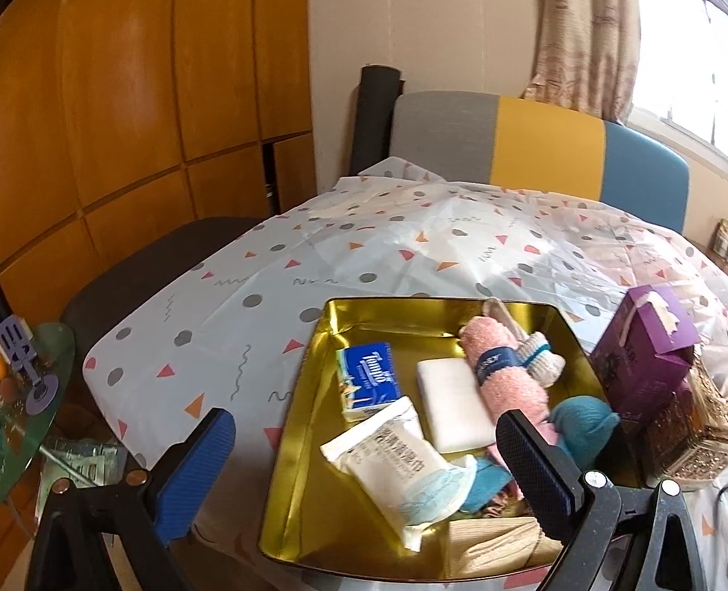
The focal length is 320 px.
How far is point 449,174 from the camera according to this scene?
3.257 ft

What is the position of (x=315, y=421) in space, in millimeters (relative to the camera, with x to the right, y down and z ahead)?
(-46, 119, 277)

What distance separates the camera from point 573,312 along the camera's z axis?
407 millimetres

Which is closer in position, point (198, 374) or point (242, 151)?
point (198, 374)

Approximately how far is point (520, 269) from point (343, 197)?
57.6cm

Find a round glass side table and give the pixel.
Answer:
[20,421]

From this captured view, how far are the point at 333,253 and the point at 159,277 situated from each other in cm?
37.5

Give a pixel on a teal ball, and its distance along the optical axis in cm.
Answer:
(582,426), 18.3 cm

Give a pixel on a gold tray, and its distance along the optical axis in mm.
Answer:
(291, 472), 216 mm

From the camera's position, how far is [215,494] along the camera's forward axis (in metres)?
0.208

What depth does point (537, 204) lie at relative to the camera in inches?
33.09

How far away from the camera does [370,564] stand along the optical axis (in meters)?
0.163

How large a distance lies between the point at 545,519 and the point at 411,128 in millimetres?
1174

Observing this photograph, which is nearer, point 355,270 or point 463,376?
point 463,376

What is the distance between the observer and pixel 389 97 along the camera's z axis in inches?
42.09

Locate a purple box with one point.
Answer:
(643, 349)

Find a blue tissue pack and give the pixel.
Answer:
(368,383)

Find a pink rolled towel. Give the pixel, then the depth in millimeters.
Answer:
[506, 375], 247 millimeters

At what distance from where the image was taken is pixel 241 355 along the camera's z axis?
0.355 metres

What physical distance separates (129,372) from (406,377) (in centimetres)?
36.1

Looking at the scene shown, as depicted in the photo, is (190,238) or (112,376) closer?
(112,376)

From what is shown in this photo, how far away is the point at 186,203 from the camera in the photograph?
0.892 metres

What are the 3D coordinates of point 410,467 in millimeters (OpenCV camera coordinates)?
(33, 120, 194)
